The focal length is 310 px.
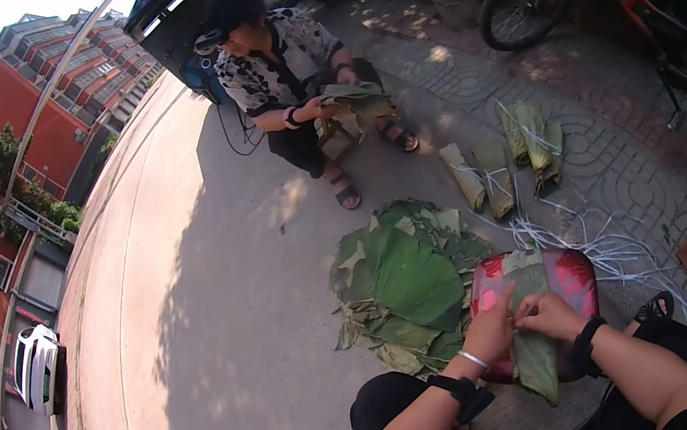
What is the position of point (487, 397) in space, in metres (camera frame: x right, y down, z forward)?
(0.222, 0.280, 0.373)

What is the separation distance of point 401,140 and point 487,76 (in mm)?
528

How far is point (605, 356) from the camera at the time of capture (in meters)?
0.279

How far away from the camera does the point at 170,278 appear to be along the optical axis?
6.457ft

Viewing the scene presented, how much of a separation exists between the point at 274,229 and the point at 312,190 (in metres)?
0.280

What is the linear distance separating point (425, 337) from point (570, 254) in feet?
1.502

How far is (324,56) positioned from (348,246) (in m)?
0.723

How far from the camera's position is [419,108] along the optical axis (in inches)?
52.94

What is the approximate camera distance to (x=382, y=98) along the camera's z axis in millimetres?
769

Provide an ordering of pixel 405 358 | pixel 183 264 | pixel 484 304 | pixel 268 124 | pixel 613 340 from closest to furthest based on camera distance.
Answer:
pixel 613 340 < pixel 484 304 < pixel 405 358 < pixel 268 124 < pixel 183 264

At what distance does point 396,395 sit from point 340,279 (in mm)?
670

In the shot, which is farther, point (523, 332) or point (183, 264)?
point (183, 264)

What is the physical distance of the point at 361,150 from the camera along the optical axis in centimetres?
145.5

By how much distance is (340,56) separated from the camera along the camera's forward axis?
3.277ft

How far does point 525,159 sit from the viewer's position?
2.874 feet

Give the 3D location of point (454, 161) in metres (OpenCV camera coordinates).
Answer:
(0.416, -0.208, 1.096)

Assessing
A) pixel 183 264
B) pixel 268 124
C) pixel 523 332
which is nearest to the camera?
pixel 523 332

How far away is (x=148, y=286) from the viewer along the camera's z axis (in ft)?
7.065

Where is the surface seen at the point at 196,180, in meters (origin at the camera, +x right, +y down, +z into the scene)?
(-1.297, -0.324, 2.477)

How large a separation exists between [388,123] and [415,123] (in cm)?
13.3

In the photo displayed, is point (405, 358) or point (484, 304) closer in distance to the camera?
point (484, 304)

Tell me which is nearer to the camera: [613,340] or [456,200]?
[613,340]

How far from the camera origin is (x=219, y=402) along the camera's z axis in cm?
120.6
